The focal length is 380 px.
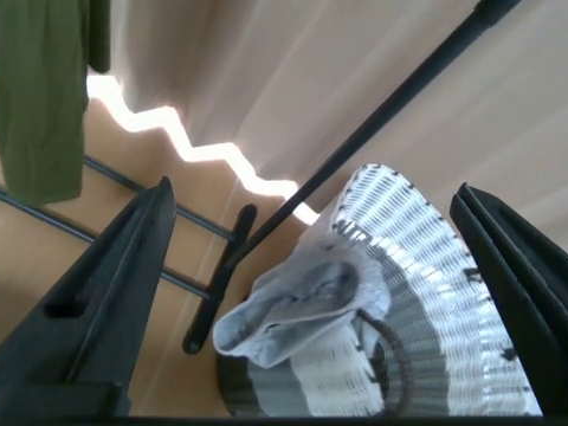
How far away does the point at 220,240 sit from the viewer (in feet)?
2.91

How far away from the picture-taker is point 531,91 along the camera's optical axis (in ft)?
2.20

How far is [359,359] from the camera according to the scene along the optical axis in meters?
0.43

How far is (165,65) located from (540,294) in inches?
31.95

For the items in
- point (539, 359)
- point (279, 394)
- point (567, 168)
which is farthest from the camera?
point (567, 168)

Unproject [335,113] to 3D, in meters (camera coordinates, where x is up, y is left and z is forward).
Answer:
(0.205, -0.106, 0.780)

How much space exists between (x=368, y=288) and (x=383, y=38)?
0.46m

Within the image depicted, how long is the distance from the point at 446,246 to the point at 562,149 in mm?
378

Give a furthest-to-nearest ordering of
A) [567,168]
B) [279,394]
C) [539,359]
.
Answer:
[567,168], [279,394], [539,359]

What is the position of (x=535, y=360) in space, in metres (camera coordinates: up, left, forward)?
(-0.045, -0.077, 0.114)

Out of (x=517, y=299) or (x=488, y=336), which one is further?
(x=488, y=336)

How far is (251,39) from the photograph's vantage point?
690 mm

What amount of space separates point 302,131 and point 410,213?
0.32 metres

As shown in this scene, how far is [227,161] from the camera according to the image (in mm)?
950

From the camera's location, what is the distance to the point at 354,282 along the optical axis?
0.39 m

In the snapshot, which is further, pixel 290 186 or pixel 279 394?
pixel 290 186

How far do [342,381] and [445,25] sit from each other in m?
0.56

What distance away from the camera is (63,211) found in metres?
0.75

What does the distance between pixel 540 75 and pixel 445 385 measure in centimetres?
56.5

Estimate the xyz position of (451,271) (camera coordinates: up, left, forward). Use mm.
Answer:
(-100, -286, 645)

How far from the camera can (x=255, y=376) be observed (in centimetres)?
63.1

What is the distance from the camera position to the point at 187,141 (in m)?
0.92

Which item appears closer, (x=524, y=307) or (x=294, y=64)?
(x=524, y=307)
